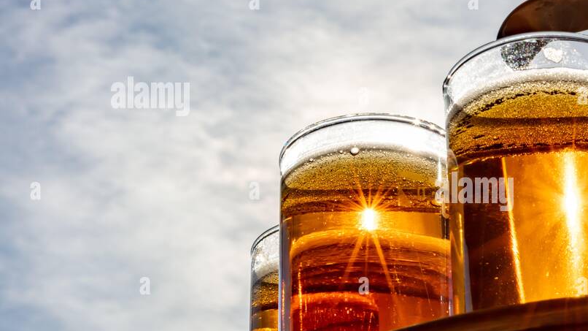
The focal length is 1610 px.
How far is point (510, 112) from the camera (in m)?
0.53
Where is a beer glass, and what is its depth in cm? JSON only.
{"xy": [547, 171], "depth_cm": 51.8}
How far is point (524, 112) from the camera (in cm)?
53.1
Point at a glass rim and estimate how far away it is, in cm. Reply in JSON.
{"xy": [538, 35], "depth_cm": 54.6}
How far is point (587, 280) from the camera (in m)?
0.51
